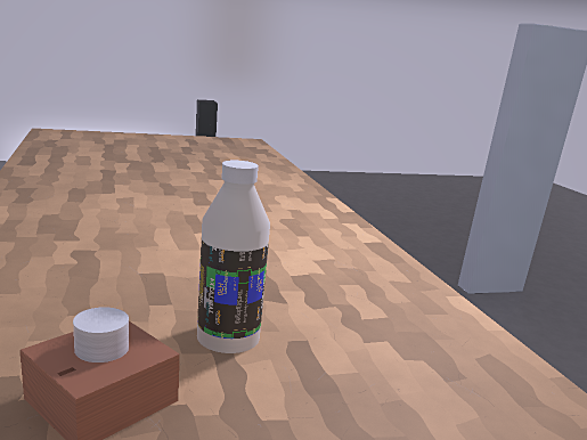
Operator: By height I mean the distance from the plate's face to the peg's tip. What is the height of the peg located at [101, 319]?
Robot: 0.9 inches
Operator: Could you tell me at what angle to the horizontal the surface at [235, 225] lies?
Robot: 63°
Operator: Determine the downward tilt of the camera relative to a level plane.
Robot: 18°
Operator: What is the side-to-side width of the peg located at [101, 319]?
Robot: 1.5 inches
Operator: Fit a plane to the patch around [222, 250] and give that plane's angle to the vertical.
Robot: 1°
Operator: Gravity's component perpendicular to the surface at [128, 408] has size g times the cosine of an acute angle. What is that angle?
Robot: 90°
